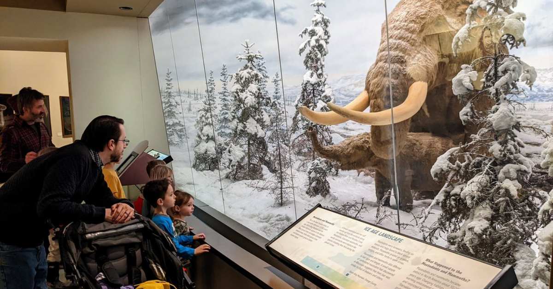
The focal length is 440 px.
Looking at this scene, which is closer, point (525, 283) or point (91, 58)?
point (525, 283)

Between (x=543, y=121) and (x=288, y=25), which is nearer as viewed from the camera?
(x=543, y=121)

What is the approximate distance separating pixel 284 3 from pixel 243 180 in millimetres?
1541

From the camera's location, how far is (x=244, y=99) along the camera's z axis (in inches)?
140

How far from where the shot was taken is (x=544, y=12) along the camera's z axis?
1493 mm

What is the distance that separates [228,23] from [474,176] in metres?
2.57

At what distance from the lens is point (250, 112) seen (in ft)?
11.5

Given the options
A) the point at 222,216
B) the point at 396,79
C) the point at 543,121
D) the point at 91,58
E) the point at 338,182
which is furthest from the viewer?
the point at 91,58

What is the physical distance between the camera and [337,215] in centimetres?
211

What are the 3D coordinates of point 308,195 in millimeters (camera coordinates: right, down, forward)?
(209, 340, 2912)

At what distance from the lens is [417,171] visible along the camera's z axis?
2.05 metres

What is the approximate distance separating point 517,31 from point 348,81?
97 cm

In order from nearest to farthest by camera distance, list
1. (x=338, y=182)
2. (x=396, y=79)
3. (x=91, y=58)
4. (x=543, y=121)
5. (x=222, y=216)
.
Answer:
1. (x=543, y=121)
2. (x=396, y=79)
3. (x=338, y=182)
4. (x=222, y=216)
5. (x=91, y=58)

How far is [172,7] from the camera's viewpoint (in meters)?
5.08

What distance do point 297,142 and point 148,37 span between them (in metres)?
4.16

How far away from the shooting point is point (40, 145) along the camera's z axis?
4391mm

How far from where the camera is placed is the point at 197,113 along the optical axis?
15.1 ft

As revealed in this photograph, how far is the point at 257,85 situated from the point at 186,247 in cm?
130

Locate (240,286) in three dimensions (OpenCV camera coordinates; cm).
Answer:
(-24, 96, 295)

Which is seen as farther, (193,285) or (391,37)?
(193,285)

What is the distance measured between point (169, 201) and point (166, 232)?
0.23 meters

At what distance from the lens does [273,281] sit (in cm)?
250

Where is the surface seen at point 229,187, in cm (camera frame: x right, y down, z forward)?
(-43, 40, 405)
